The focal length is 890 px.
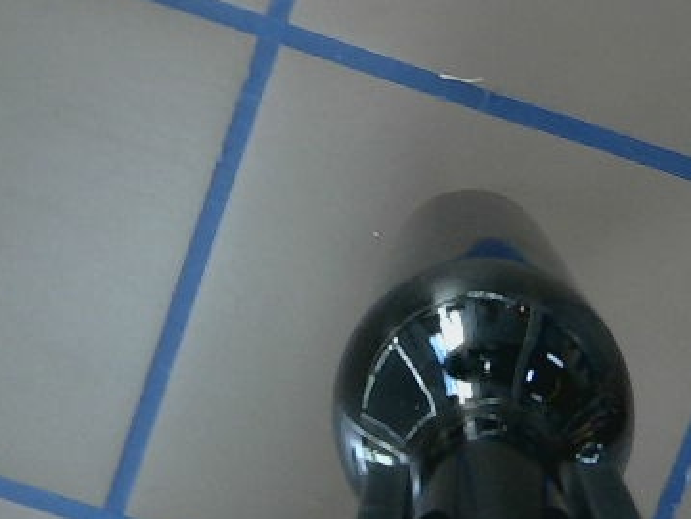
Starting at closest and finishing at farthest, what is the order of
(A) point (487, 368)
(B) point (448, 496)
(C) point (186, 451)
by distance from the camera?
(B) point (448, 496) < (A) point (487, 368) < (C) point (186, 451)

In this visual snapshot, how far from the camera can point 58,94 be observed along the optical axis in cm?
39.8

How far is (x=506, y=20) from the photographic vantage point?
37.5 centimetres

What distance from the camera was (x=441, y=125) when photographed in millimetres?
385

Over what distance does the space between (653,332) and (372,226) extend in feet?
0.44

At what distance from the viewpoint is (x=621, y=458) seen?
20.7 cm

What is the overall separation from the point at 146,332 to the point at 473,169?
165mm

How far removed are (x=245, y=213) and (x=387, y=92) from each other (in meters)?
0.08

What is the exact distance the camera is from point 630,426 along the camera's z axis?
0.21 meters

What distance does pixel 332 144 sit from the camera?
0.39 metres

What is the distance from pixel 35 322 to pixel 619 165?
271 millimetres

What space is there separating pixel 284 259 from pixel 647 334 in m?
0.17

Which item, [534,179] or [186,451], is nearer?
[534,179]

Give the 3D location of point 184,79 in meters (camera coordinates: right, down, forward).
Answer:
(-0.070, -0.079, 0.392)

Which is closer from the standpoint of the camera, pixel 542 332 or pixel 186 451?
pixel 542 332

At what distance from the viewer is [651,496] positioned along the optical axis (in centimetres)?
40.4

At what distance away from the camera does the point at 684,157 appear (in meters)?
0.38

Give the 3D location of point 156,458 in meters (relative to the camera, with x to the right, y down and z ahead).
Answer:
(-0.086, 0.091, 0.423)

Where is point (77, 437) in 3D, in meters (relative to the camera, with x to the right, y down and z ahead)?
(-0.122, 0.081, 0.424)

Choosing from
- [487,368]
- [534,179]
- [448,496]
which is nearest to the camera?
[448,496]

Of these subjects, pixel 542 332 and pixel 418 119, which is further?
pixel 418 119

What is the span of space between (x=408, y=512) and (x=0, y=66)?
323 millimetres

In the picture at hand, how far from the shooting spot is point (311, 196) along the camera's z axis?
1.298ft
